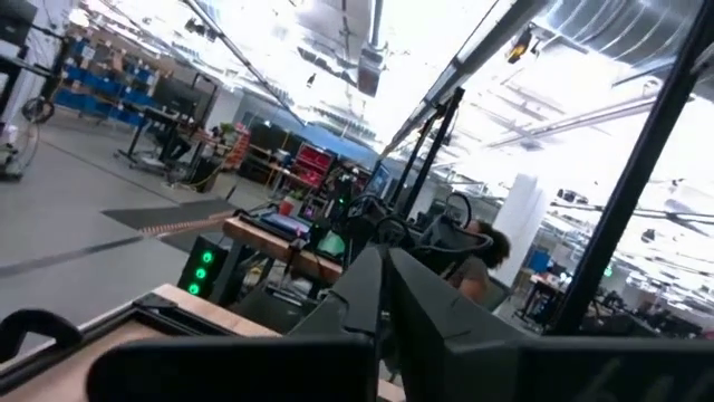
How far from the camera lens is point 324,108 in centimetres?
505.4

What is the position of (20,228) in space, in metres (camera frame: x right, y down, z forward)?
(-2.252, 0.164, 2.377)

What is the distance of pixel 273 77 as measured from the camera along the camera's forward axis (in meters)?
5.06

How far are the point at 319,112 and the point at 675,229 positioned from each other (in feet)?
14.88

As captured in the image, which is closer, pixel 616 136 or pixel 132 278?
pixel 132 278

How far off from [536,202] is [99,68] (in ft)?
18.94

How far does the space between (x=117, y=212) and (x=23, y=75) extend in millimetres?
1311

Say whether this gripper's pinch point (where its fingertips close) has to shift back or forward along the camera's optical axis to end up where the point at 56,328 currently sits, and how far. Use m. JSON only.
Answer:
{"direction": "forward", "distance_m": 0.372}

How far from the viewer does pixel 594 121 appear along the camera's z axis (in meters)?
3.38

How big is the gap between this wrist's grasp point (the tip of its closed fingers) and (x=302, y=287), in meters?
2.87

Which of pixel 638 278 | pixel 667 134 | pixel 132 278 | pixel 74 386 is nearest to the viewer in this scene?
pixel 74 386

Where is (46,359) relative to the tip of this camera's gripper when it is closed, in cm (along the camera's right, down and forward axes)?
(-41.0, 17.9, 34.7)

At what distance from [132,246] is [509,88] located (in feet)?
12.98

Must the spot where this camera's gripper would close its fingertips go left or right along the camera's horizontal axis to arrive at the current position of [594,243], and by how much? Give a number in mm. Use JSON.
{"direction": "right", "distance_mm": 412}

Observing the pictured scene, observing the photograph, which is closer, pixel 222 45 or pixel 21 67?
pixel 21 67

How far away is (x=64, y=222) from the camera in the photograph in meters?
2.70

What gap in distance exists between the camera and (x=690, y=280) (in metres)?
4.04

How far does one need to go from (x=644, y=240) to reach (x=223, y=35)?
5.89 metres

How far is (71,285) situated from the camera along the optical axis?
2052mm

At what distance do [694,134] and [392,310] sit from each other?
4.17 m

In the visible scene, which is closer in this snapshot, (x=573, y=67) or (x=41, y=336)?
(x=41, y=336)

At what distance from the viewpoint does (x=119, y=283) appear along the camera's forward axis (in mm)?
2281

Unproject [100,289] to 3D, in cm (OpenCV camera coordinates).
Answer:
(-153.6, 51.1, 212.4)

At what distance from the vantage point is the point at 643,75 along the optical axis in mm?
2239

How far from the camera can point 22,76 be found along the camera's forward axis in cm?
296.5

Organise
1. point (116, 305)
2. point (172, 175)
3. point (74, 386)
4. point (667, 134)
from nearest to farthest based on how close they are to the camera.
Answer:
point (74, 386) → point (667, 134) → point (116, 305) → point (172, 175)

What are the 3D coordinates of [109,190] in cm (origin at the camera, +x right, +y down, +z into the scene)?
(-262.1, -13.9, 376.0)
